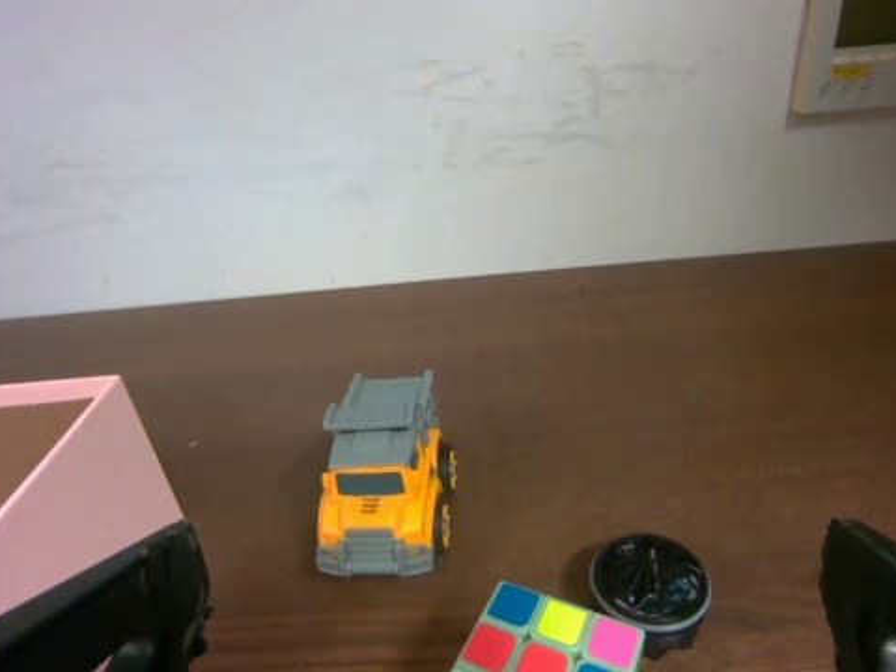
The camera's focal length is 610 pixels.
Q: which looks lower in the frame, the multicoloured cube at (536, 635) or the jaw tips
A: In the frame, the multicoloured cube at (536, 635) appears lower than the jaw tips.
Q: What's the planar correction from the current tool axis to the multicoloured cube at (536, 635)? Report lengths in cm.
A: Shift 1.3 cm right and 11.1 cm down.
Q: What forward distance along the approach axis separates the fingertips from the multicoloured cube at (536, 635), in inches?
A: Estimated 3.0 in.
